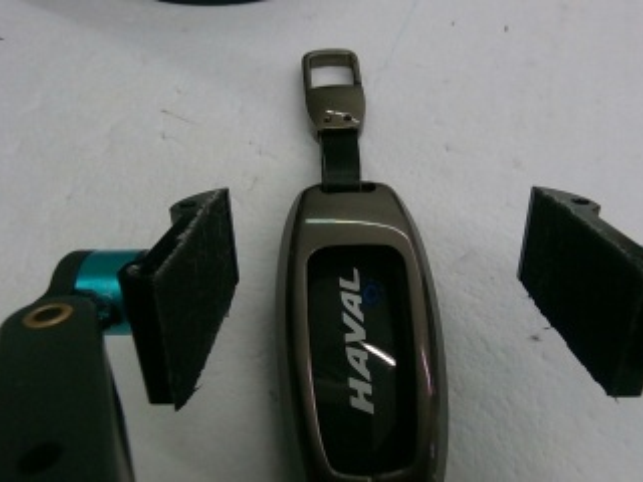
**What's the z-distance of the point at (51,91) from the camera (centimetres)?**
Estimated at 16.0 centimetres.

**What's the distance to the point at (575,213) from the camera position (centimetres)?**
That's 8.7 centimetres.

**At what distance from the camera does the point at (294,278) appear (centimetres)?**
Its depth is about 11.0 centimetres.

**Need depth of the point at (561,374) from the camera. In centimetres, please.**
It's about 11.5 centimetres away.

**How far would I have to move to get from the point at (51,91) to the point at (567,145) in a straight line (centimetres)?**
18.6 centimetres

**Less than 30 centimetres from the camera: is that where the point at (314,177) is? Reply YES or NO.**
YES

